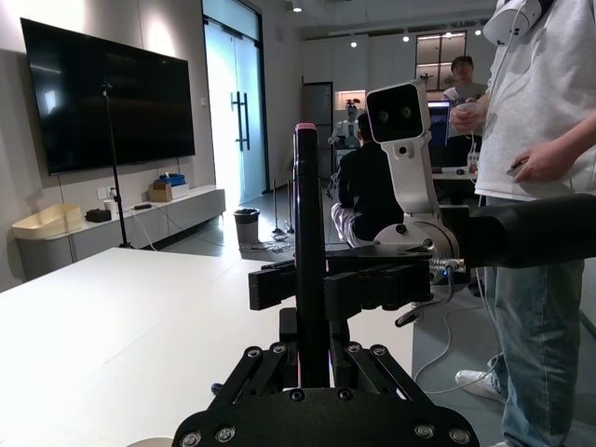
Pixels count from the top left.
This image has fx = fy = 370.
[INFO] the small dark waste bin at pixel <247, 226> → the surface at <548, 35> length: 3027 millimetres
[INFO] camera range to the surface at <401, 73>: 6052 millimetres
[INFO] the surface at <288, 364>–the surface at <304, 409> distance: 40 millimetres
